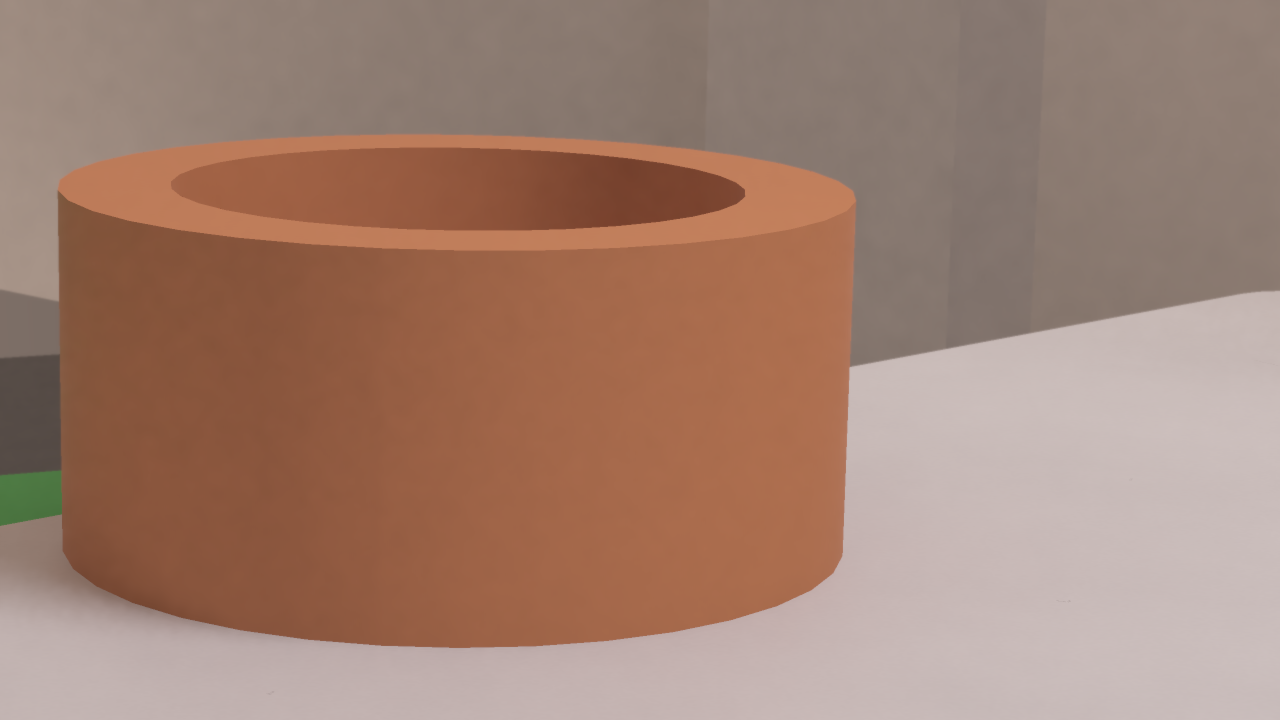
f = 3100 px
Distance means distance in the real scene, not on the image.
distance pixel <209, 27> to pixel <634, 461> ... 476 cm.
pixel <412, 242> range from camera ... 37 cm.
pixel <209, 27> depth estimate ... 505 cm.
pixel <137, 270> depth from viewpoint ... 38 cm.
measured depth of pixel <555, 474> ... 37 cm.
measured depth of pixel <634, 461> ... 37 cm.
